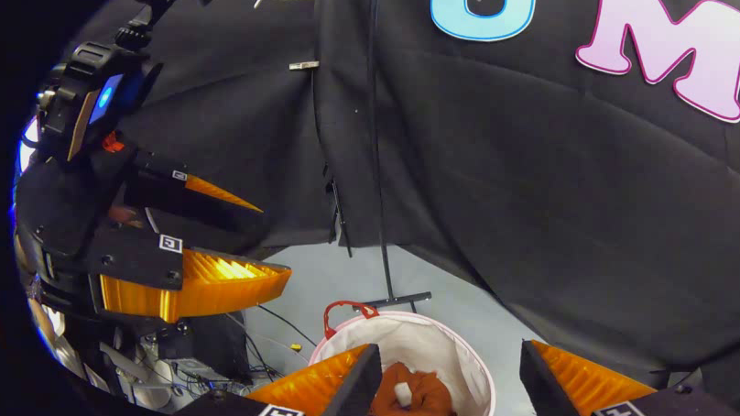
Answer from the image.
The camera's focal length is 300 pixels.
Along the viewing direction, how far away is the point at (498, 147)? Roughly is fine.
26 inches
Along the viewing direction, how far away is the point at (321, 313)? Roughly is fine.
44 inches
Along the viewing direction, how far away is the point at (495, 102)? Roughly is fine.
23 inches
